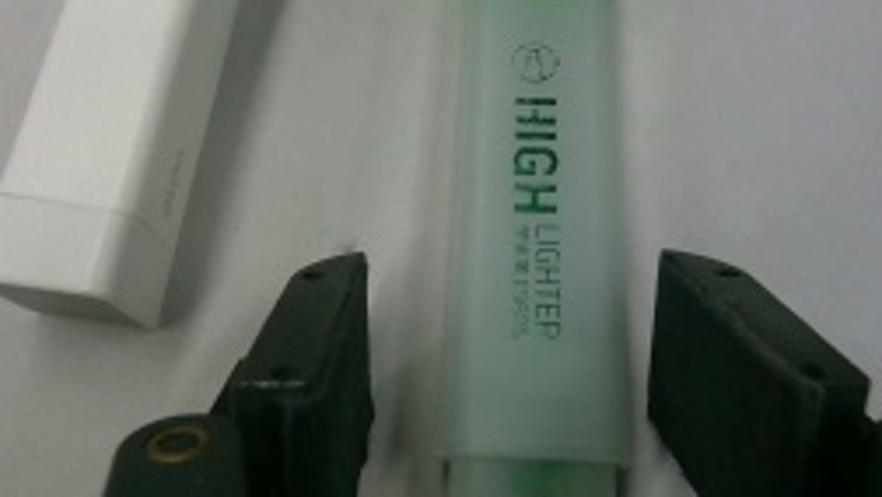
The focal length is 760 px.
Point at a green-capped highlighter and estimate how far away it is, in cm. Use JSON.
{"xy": [537, 302], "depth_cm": 10.1}
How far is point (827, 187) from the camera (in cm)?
12.5
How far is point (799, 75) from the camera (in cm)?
13.3
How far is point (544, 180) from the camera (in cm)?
10.8
